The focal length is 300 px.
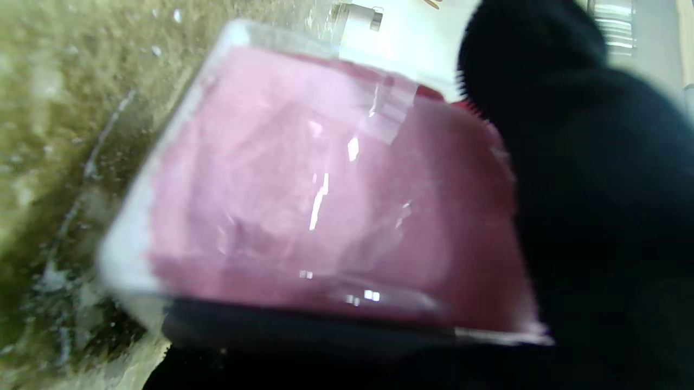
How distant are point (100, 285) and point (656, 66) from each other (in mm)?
765

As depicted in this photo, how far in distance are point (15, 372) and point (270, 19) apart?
0.185 m

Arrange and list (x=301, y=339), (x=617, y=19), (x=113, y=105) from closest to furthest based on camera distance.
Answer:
(x=301, y=339) → (x=113, y=105) → (x=617, y=19)

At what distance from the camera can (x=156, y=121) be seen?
0.096 meters

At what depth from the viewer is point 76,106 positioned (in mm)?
68

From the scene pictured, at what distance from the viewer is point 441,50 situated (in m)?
0.581

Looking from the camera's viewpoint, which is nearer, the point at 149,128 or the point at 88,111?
the point at 88,111

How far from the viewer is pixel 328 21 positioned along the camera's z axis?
0.339 meters

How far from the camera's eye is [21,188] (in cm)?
6.0

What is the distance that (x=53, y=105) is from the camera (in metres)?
0.062

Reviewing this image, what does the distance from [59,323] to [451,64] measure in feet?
2.113

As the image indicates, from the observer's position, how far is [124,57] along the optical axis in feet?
0.255

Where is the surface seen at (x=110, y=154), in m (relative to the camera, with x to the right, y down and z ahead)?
(-0.062, -0.011, 0.081)

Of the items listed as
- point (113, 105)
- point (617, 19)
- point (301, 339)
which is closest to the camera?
point (301, 339)

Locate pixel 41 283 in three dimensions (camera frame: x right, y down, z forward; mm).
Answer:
(-69, 21, 68)

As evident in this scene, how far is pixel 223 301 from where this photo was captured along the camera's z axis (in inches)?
2.06

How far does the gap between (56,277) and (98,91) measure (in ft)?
0.155

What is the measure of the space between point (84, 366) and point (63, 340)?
0.058 feet

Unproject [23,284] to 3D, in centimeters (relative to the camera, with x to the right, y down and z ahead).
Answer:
(-6.9, 2.0, 6.4)

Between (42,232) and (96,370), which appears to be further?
(96,370)

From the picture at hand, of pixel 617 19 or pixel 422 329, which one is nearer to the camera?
pixel 422 329

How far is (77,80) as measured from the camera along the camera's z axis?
2.61 inches

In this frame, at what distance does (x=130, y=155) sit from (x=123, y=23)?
0.036 metres
